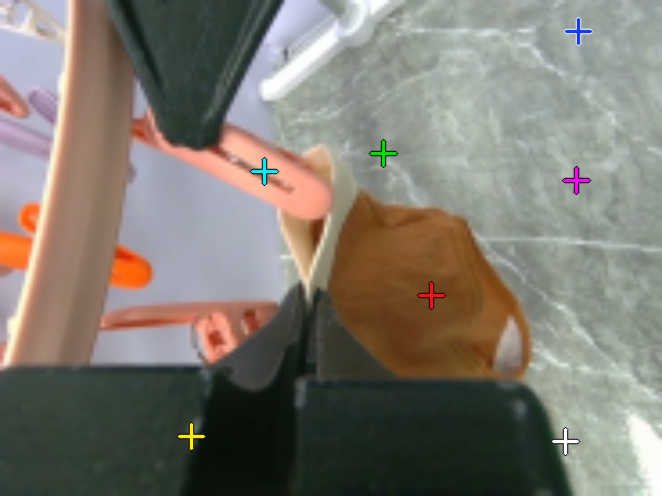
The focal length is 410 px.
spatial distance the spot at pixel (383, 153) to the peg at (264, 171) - 16.1 inches.
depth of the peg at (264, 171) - 4.6 inches.
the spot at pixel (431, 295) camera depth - 7.7 inches.
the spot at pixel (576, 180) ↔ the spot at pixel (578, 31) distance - 5.7 inches.
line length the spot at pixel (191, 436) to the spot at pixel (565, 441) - 15.5 inches.
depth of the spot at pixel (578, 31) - 14.9 inches.
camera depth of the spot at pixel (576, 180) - 14.2 inches.
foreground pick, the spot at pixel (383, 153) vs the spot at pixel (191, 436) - The spot at pixel (191, 436).
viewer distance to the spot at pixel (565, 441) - 13.2 inches.
